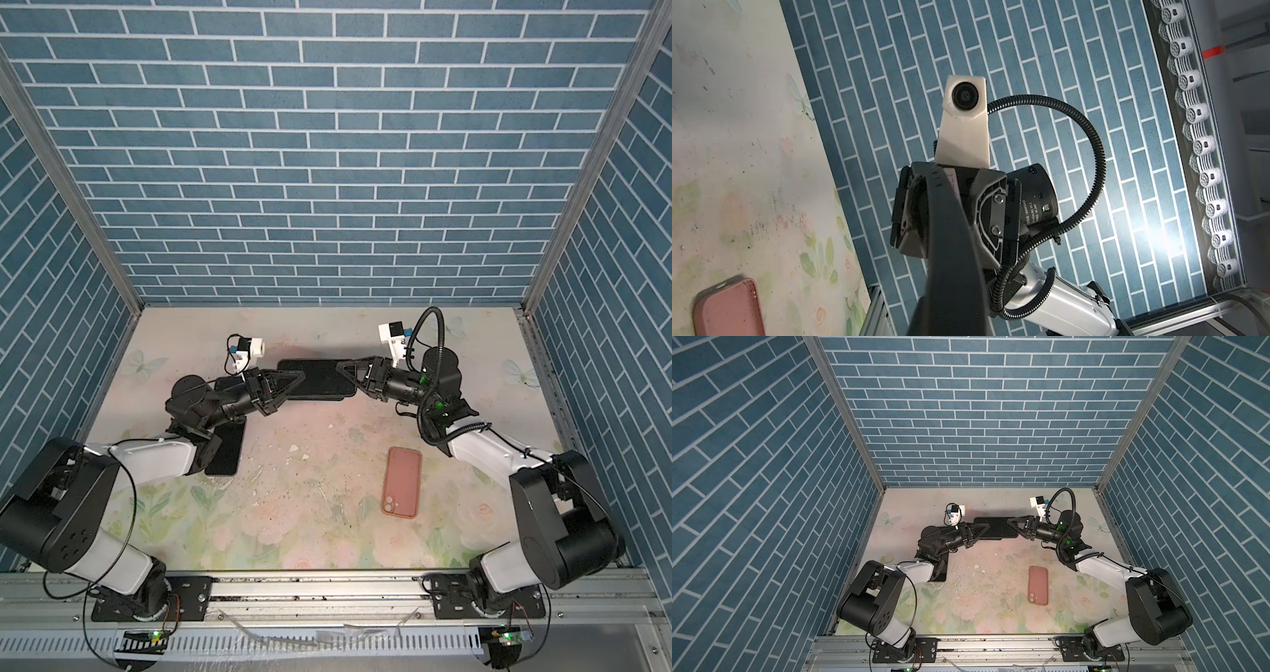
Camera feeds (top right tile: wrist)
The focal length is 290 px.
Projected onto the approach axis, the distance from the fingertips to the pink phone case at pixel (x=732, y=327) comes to 13.0cm.
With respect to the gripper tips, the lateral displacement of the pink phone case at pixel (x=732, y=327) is 21.7cm left.
